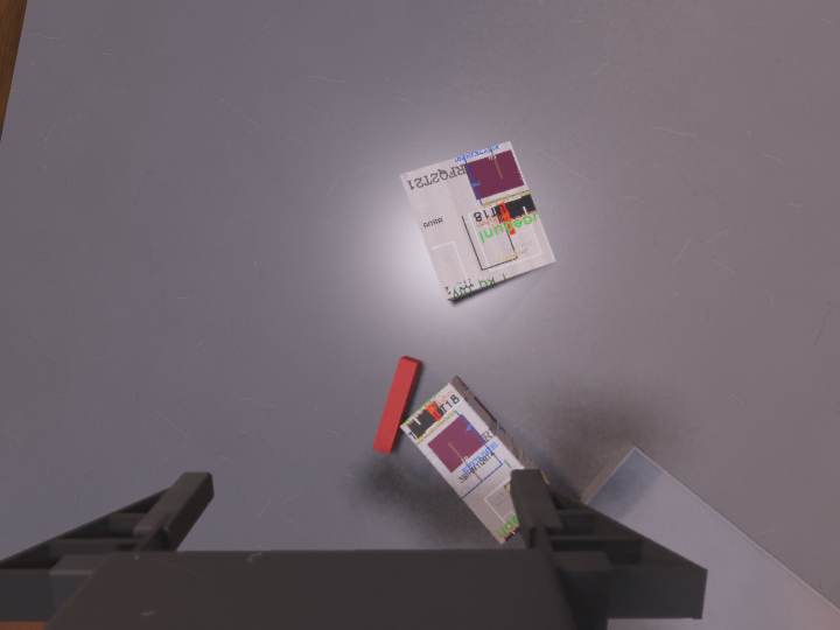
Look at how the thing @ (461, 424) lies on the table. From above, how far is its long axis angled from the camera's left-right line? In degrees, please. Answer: 48
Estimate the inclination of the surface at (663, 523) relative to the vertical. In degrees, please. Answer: 90
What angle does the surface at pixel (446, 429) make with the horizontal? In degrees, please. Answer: 0
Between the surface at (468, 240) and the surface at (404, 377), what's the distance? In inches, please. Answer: 3.7
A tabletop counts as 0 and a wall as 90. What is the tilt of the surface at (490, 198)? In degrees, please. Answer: 18
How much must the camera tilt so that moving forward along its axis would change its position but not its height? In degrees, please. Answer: 80
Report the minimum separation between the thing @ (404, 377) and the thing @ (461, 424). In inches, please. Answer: 0.2
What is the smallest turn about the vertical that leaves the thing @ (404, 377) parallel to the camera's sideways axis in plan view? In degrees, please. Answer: 73
